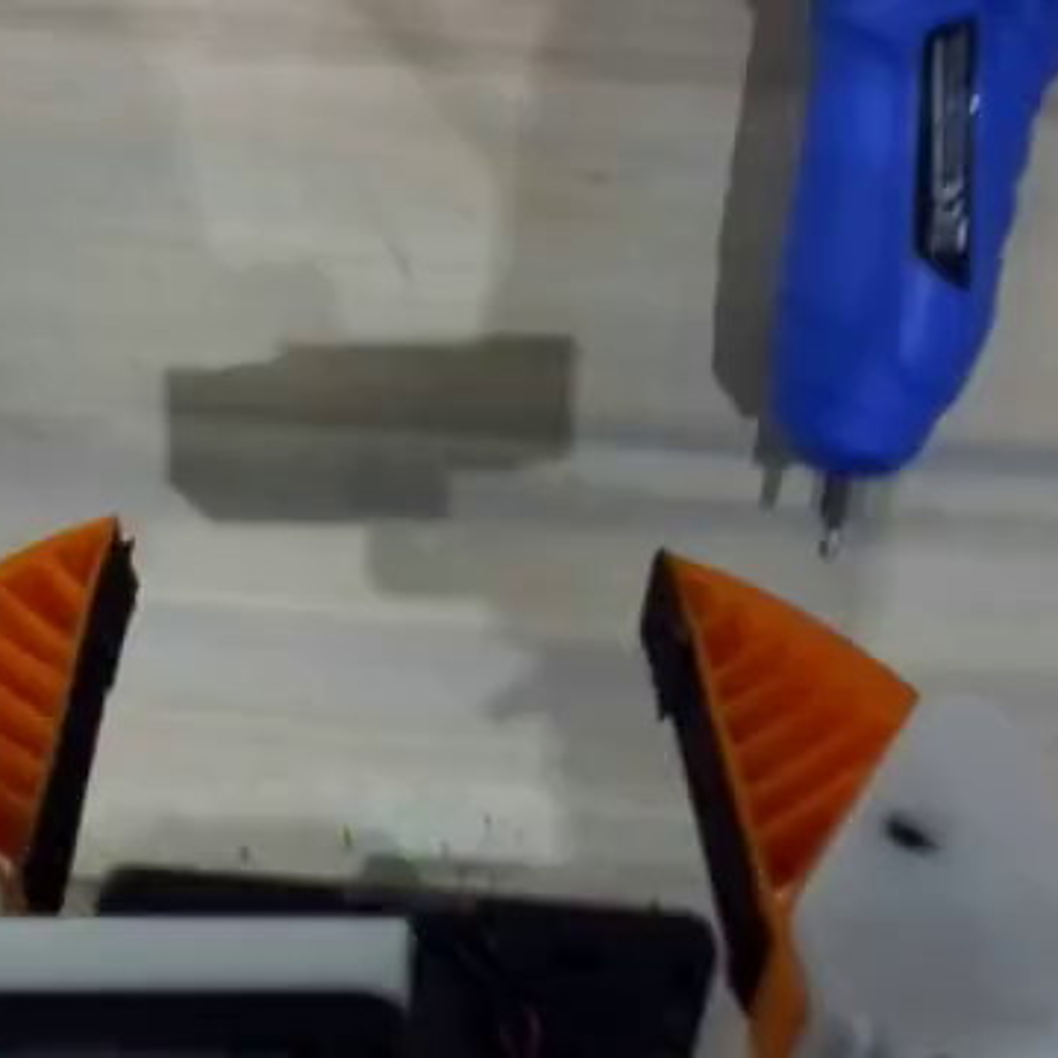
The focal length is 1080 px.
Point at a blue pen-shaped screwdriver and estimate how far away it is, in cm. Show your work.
Position in the image: (897, 207)
Edges: (782, 257), (998, 282)
Span in the image = √((998 - 782)² + (282 - 257)²) = 217 px
Actual span ≈ 4.6 cm
Depth = focal length · actual span / span in the image = 1080 · 4.6 / 217 = 22.9 cm
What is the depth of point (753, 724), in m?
0.17
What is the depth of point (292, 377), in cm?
28.9
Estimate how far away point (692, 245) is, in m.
0.27
